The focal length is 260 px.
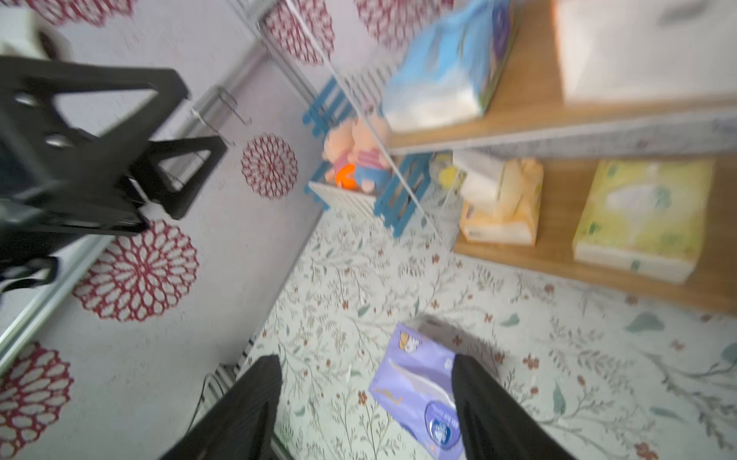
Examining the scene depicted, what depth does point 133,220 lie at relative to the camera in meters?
0.198

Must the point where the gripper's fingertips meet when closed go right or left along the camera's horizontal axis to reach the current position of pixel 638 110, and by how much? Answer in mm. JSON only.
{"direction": "right", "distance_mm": 169}

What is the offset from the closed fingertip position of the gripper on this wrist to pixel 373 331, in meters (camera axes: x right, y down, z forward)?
(0.014, 0.132, 0.382)

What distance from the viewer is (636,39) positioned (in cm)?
13.6

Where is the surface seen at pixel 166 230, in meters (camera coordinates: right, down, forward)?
(-0.454, 0.012, 0.588)

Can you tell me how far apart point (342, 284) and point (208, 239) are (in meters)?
0.364

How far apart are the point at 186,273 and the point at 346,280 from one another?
39.3 cm

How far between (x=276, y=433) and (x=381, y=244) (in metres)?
0.396

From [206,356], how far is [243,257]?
0.252m

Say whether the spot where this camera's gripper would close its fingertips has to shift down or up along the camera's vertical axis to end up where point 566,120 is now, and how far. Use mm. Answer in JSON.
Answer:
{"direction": "up", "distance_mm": 122}

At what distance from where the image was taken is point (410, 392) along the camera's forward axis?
332 millimetres

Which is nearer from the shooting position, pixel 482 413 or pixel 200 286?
pixel 482 413

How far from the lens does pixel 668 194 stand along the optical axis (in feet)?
0.895

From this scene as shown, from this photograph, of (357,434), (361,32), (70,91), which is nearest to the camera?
(70,91)

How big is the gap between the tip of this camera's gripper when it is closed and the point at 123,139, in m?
0.170

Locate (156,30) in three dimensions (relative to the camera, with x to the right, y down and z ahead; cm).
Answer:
(-44.0, -38.2, 54.0)

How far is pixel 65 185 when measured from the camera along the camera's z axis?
0.426 ft

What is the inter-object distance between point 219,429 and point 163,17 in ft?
2.547

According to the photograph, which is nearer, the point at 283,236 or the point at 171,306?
the point at 171,306

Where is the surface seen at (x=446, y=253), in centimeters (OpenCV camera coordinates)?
(14.9, 4.9, 47.2)

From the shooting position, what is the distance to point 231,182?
67.8 centimetres

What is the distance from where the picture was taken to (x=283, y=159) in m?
0.779

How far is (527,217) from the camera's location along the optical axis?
36.1 cm

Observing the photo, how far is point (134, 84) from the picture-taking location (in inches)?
5.98

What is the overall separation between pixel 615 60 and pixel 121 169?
0.289m

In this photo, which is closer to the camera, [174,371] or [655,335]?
[655,335]

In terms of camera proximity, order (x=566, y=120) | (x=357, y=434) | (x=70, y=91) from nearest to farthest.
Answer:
1. (x=70, y=91)
2. (x=566, y=120)
3. (x=357, y=434)
